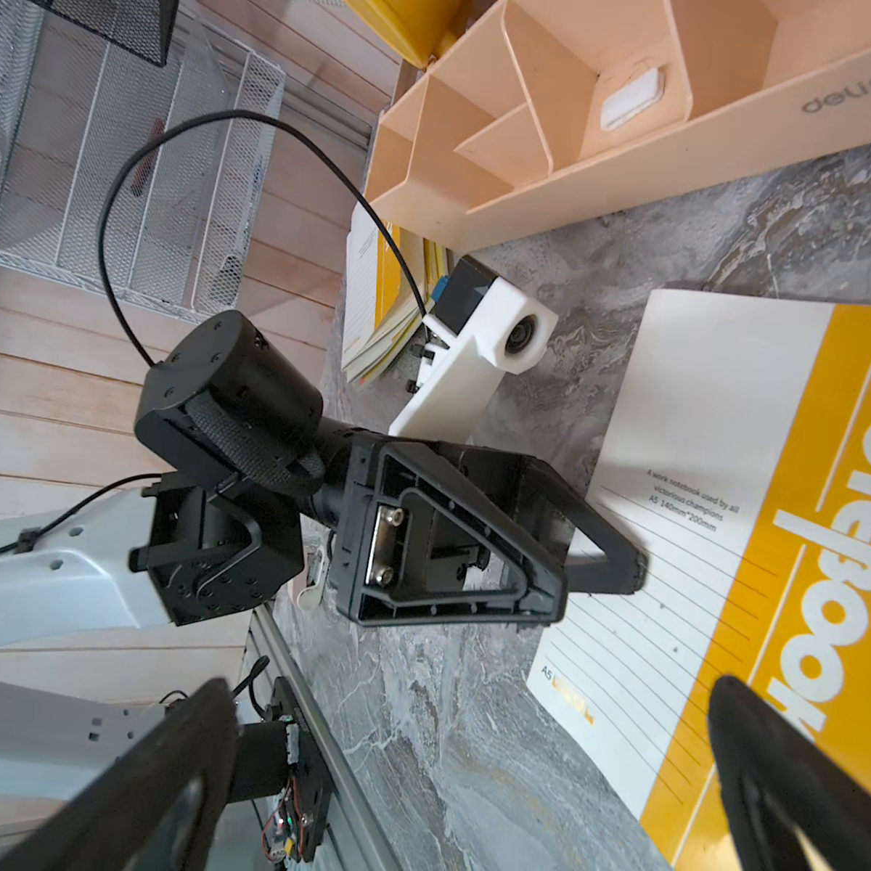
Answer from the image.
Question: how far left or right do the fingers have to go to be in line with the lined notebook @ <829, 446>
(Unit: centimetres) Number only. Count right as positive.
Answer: 12.5

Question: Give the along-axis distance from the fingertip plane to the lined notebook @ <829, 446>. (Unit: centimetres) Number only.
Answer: 9.0

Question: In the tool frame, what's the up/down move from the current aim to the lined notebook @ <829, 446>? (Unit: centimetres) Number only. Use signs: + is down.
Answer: -0.6

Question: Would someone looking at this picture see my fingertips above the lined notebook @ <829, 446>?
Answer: no

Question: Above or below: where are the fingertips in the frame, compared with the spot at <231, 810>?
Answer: above

